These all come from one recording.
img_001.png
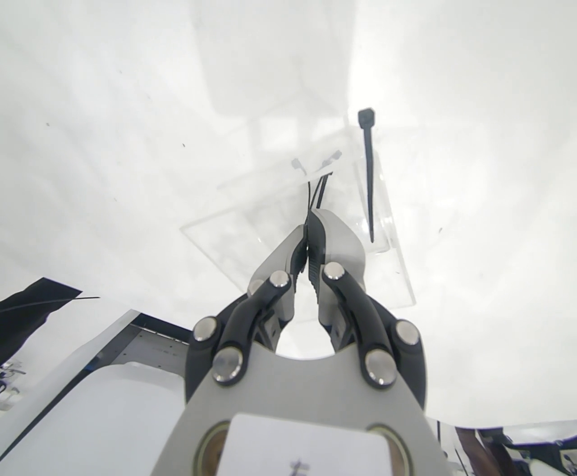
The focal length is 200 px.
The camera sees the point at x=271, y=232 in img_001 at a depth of 6 inches.
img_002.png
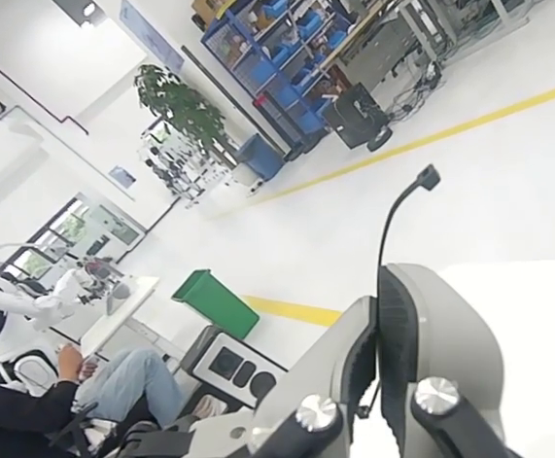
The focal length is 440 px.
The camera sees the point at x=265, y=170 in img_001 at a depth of 5 inches.
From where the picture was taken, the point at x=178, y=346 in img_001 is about 22 inches away.
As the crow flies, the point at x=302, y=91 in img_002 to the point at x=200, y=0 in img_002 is 52 inches.
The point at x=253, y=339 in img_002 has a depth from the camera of 104 inches.
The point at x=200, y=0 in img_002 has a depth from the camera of 204 inches.
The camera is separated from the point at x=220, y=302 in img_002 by 103 inches.
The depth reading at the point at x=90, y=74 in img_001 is 4 inches.
